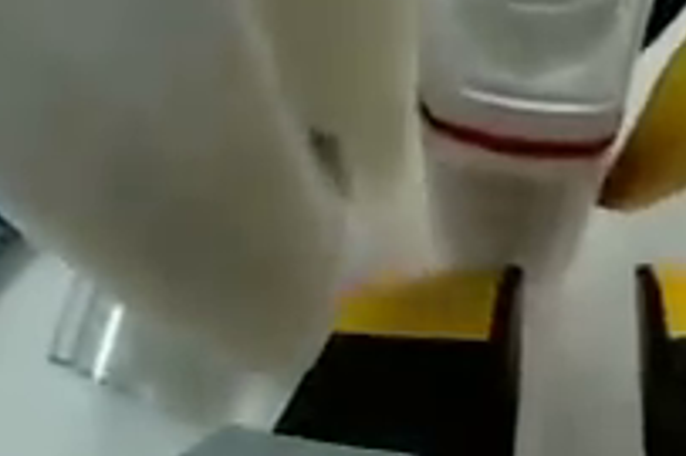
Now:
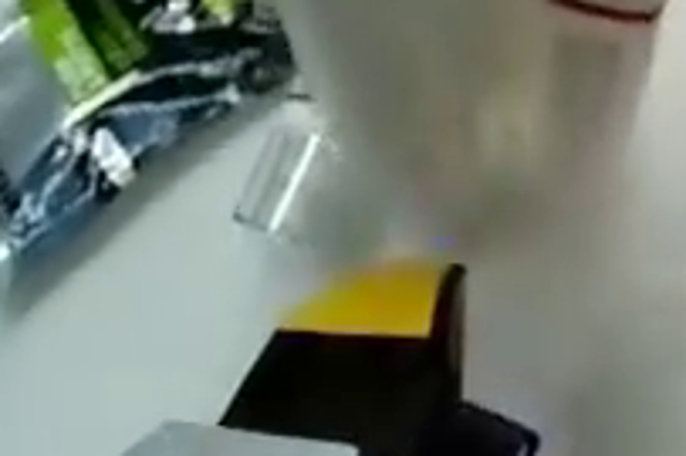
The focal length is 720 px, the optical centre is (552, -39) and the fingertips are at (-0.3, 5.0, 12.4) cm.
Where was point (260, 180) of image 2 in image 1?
[78, 309]
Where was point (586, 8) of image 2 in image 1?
[494, 142]
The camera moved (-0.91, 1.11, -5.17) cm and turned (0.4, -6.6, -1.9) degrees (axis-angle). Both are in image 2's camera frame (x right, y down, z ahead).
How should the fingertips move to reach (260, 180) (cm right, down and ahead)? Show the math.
Same point in image 1: (78, 309)
Lens distortion: too large to triangulate
Estimated depth ~ 19.6 cm
Right of the camera ~ -8.8 cm
Down from the camera ~ 6.6 cm
From the fingertips = (right, down, depth) - fingertips = (-8.8, 6.6, 19.6) - (-0.3, 5.0, 12.4) = (-8.5, 1.6, 7.2) cm
Between the fingers? no
